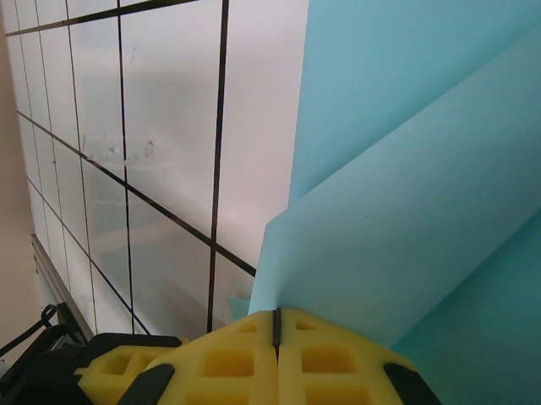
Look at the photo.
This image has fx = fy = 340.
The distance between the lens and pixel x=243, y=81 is 5 inches.
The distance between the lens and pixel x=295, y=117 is 4 inches.
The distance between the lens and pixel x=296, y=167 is 4 inches.
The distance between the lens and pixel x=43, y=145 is 15 inches.
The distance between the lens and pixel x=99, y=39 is 8 inches.
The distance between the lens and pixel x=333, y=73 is 4 inches.
